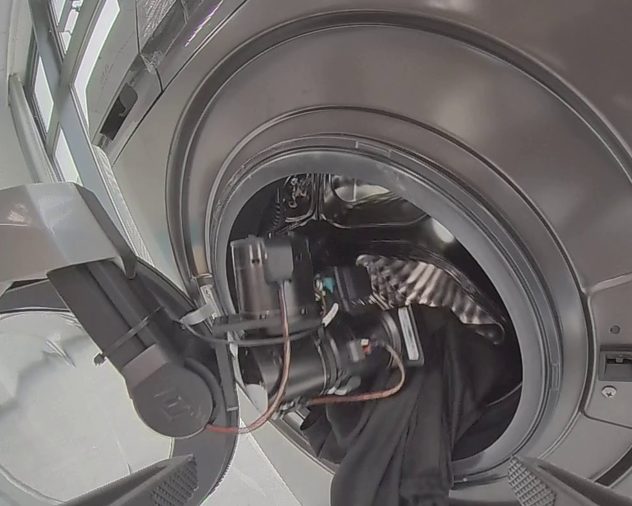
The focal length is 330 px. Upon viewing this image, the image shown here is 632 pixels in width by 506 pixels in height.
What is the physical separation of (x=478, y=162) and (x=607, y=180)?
0.202 feet

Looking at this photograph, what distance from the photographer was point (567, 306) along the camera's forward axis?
147 mm

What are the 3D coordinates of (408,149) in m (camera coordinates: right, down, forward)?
(0.049, -0.056, 0.173)

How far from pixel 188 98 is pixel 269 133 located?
0.289ft

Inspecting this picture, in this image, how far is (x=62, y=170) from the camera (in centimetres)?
274.4

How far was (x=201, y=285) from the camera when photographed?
1.288ft

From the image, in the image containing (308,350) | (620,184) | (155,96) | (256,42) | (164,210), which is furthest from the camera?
(164,210)

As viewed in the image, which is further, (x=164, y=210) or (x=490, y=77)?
(x=164, y=210)

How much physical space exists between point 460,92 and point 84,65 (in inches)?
99.13

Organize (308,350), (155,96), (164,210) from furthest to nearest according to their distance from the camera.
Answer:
1. (164,210)
2. (155,96)
3. (308,350)

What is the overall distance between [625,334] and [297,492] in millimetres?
609

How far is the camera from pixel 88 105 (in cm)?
37.3

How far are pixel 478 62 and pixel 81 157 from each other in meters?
2.811

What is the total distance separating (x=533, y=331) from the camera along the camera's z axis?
0.530ft

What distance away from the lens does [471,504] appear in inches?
9.93

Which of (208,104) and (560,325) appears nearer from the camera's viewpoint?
(560,325)

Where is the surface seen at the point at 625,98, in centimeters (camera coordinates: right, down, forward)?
(12.0, -6.6, 9.4)

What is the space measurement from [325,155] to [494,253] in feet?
0.373

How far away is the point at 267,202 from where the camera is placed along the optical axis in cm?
30.4

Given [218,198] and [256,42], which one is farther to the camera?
[218,198]

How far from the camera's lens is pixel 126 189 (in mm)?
407

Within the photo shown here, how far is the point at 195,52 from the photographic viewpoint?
22.6cm

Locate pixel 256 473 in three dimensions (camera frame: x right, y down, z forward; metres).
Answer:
(-0.162, 0.555, 0.734)
